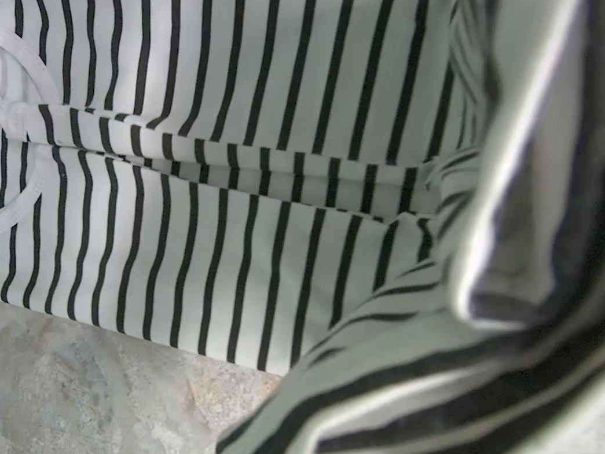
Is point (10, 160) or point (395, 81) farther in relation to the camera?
point (10, 160)

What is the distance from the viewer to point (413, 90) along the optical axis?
0.698 feet

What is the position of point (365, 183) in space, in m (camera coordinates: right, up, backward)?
(0.030, 0.020, -0.215)

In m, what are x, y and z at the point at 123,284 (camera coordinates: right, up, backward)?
(-0.114, -0.034, -0.230)

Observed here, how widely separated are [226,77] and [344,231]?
0.10 m

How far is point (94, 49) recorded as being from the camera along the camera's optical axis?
0.756ft

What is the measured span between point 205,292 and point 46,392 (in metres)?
0.14

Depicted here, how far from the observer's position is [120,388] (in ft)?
0.76

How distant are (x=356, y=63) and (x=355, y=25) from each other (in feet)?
0.06

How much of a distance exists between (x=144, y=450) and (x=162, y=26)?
0.806 feet

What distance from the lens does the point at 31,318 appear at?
0.24 m

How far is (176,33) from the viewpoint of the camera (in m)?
0.23

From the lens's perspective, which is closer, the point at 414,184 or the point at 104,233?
the point at 414,184

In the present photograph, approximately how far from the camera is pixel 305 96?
21.8cm

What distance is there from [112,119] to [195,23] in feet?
0.23

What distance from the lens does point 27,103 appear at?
23.5cm

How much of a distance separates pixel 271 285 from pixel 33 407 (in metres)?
0.20

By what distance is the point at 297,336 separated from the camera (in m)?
0.22

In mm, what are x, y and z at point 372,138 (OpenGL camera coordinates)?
(33, 41, -215)

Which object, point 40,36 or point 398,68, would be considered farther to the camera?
point 40,36

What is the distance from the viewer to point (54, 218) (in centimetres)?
23.5
